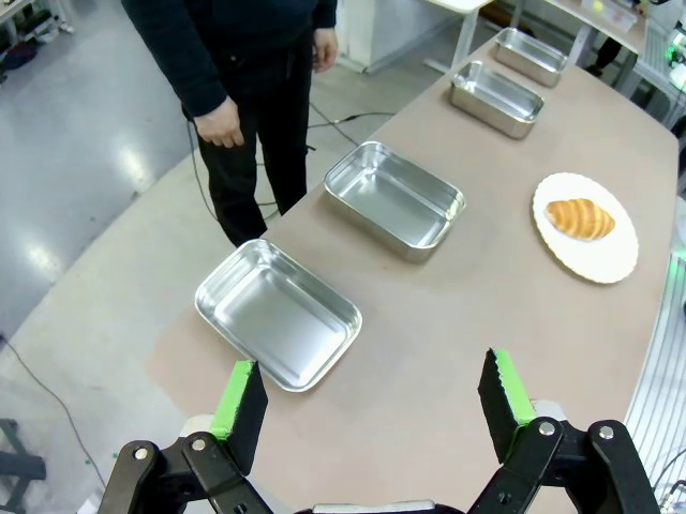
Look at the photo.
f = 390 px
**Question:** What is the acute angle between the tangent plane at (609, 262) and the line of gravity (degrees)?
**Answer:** 84

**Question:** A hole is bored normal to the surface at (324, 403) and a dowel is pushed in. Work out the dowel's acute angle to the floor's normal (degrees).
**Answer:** 0

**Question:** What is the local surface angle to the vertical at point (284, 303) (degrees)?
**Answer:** 89

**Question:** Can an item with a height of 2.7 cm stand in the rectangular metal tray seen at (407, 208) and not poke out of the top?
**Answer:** yep

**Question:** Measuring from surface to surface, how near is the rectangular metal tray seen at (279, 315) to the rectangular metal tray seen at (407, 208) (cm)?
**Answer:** 9.9

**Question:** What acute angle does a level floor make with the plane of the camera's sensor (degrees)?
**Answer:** 29

